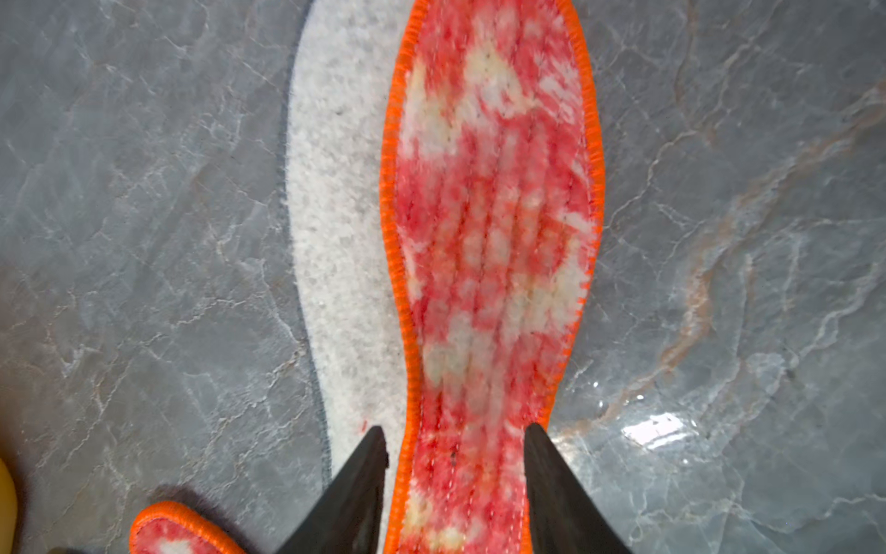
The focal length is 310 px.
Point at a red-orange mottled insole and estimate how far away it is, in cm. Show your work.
Position in the image: (493, 153)
Opposite edges: (392, 277), (590, 277)
Apparent span = 590 - 392 = 198 px
True span ≈ 7.1 cm
Depth = focal length · true span / apparent span = 310 · 7.1 / 198 = 11.1 cm
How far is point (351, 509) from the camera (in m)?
0.068
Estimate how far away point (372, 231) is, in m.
0.123
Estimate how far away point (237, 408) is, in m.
0.150
